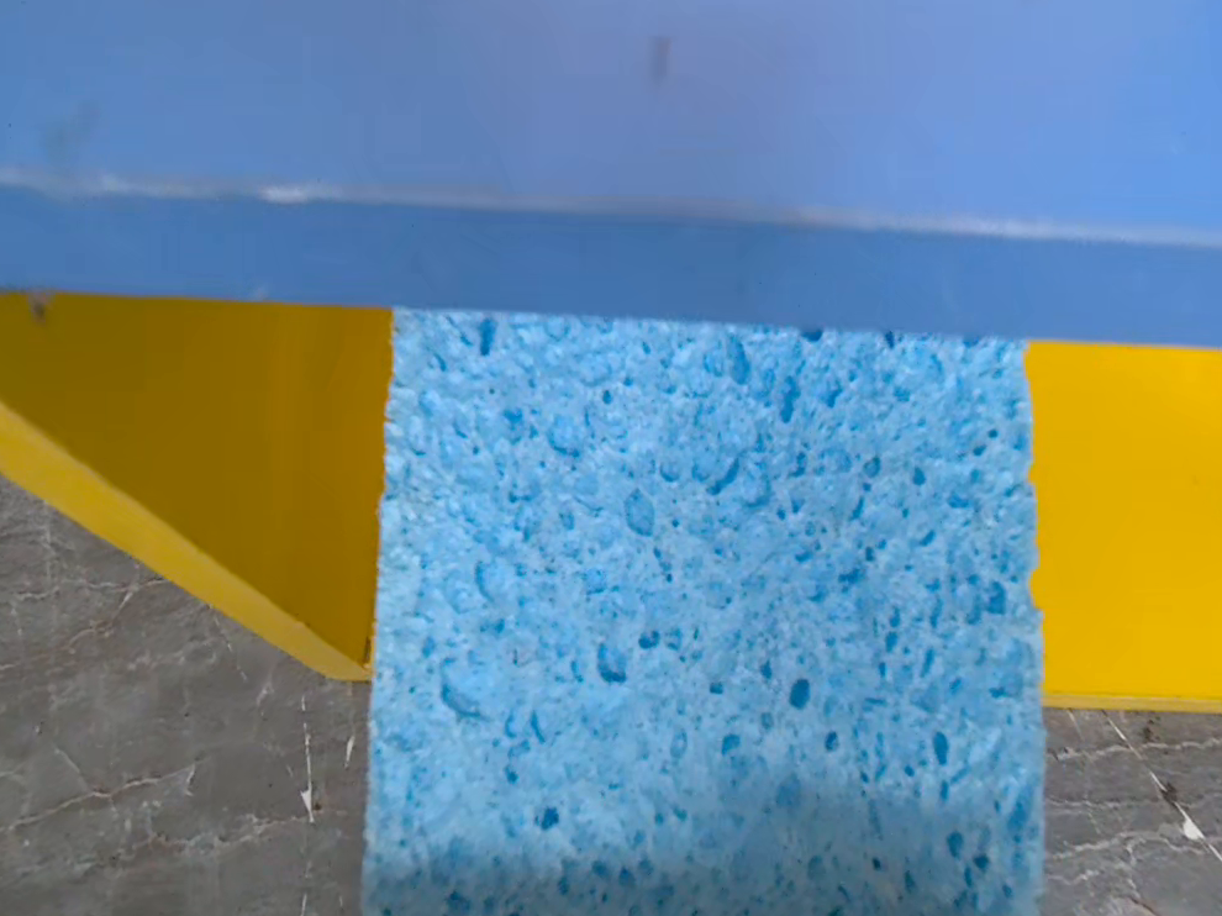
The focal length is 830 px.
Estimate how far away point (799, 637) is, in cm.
8.5
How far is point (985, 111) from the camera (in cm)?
6.0
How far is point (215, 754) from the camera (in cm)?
18.1
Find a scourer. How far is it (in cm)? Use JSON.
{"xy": [701, 874], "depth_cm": 8.2}
